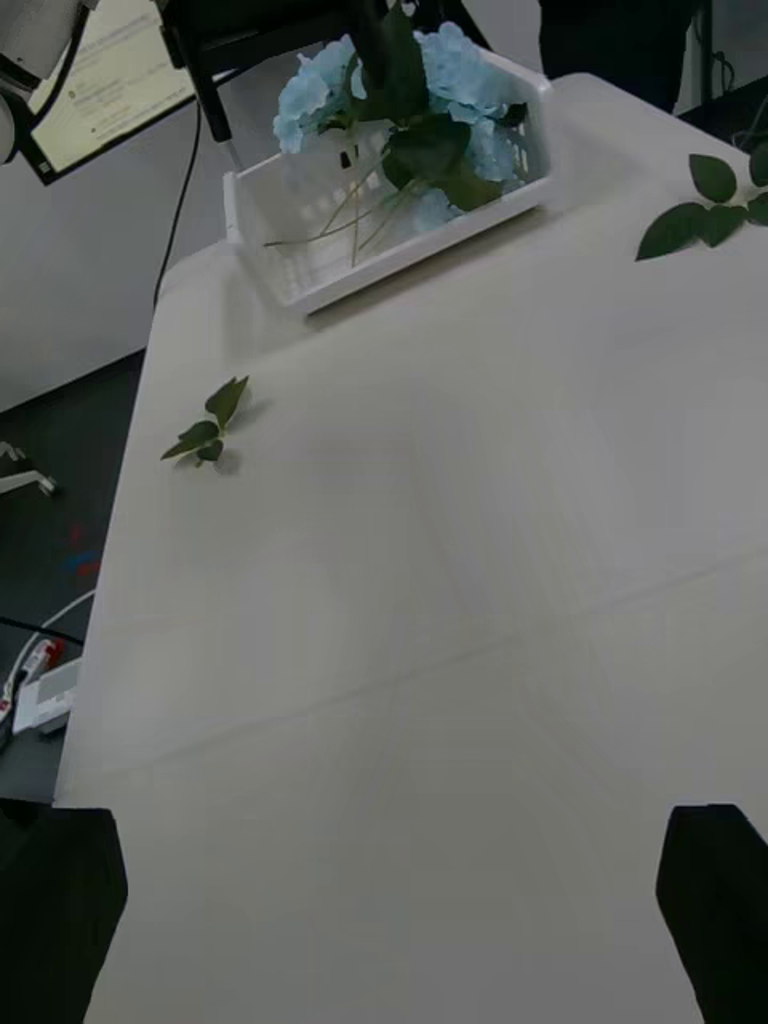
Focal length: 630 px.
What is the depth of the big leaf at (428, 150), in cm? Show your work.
Physical size ~ 8.1 cm
Endpoints: (400, 166), (469, 129)
Apparent size = sqrt((469 - 400)**2 + (166 - 129)**2) = 78 px
Depth = focal length * physical size / apparent size = 630 * 8.1 / 78 = 65.4 cm
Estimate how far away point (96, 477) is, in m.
2.23
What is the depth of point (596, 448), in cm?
45.4
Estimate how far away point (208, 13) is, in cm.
35.9
